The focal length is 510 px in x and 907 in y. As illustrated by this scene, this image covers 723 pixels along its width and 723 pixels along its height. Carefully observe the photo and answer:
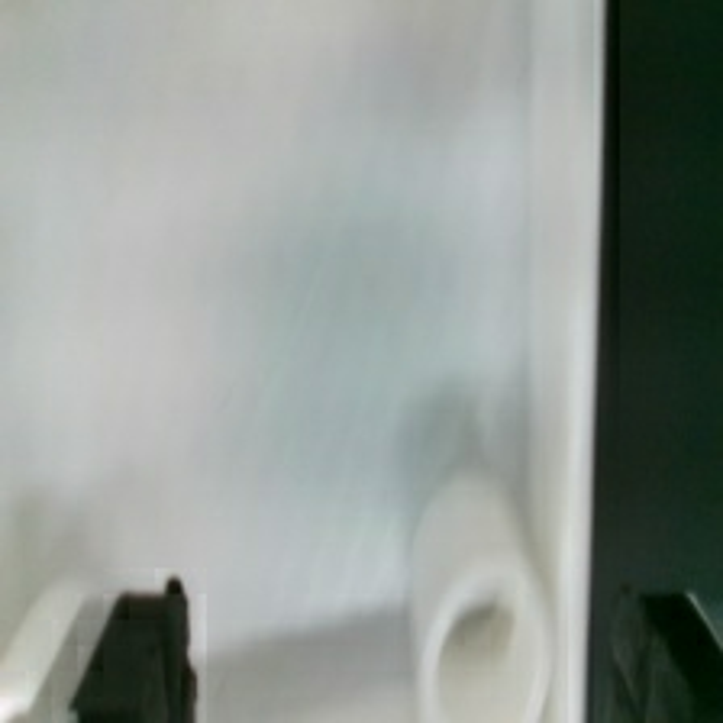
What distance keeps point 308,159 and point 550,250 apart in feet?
0.230

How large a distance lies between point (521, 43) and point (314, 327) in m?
0.071

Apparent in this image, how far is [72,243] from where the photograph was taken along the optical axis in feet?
0.450

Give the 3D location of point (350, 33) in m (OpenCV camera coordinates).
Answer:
(-0.004, -0.047, 0.132)

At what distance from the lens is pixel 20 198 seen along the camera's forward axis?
134 mm

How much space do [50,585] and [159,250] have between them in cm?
6.9

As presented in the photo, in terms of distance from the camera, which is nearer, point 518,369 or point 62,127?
point 62,127

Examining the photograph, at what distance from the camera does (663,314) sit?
0.152m

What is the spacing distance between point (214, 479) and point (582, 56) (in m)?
0.123

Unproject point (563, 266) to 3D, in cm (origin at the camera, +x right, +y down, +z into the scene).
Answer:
(5.7, -1.5, 14.7)

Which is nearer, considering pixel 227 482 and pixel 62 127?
pixel 62 127

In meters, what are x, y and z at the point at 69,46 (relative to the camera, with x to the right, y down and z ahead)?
(-0.075, -0.044, 0.128)

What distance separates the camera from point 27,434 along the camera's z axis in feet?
0.477

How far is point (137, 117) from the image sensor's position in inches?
5.22

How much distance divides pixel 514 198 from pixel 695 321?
6.1cm

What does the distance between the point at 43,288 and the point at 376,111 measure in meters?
0.094

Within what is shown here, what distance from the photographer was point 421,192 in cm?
14.1

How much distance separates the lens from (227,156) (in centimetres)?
13.6

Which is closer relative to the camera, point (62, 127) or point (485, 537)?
point (62, 127)

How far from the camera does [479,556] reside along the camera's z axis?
0.153 metres

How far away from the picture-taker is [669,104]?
14.1 cm
